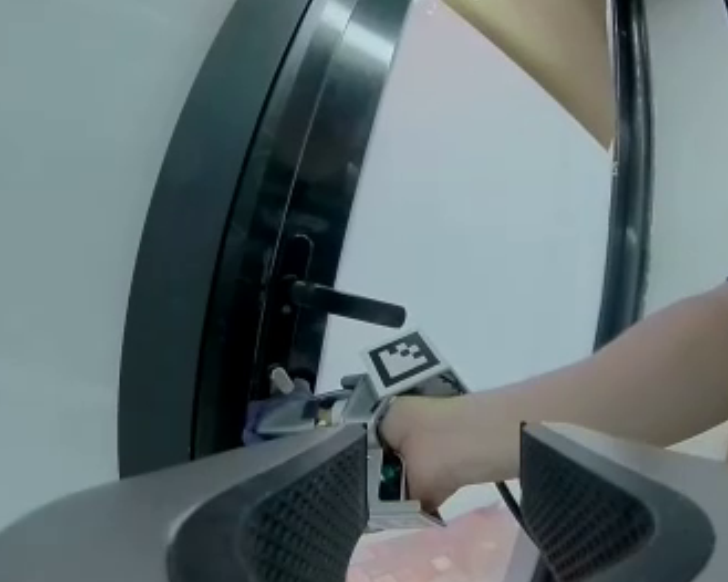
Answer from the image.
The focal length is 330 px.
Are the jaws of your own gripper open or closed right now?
They're open
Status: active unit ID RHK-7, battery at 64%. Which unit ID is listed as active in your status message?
RHK-7
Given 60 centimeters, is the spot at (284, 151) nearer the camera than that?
yes
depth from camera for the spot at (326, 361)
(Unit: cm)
about 39.0 centimeters
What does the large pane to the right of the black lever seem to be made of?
It seems to be made of glass.
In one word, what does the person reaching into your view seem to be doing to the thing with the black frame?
Unlocking
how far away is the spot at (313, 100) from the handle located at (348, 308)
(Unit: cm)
about 20.7 centimeters
